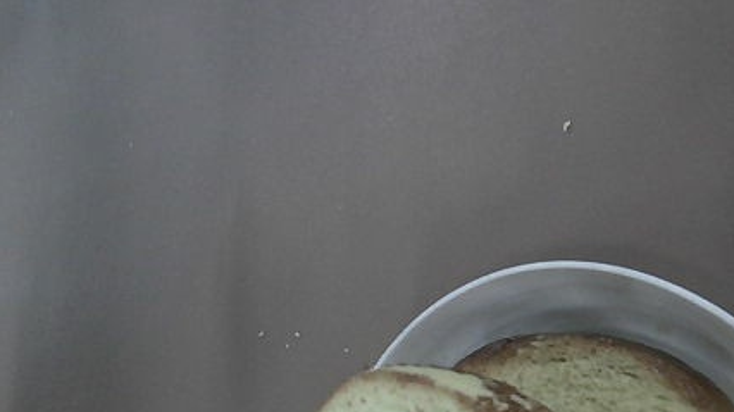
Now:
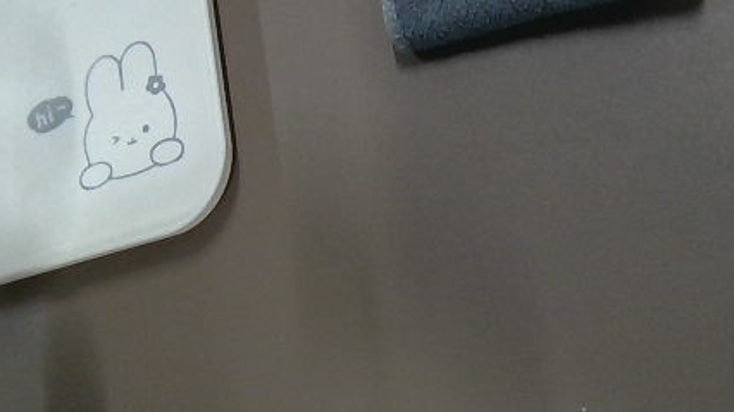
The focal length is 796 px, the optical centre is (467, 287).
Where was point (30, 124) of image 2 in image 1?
out of view
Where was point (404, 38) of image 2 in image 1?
out of view
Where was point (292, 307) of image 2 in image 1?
out of view
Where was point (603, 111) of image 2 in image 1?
out of view
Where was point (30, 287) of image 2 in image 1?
out of view
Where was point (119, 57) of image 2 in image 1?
out of view
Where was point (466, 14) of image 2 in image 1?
out of view
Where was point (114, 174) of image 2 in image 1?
out of view
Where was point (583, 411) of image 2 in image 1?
out of view
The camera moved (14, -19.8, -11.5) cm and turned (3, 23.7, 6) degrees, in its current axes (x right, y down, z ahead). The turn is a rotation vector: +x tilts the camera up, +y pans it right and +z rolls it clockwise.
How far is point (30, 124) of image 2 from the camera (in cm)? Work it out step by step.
In image 1: out of view, so can't triangulate
Estimated depth: about 39.4 cm
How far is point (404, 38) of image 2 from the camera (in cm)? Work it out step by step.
In image 1: out of view, so can't triangulate
Estimated depth: about 31.9 cm
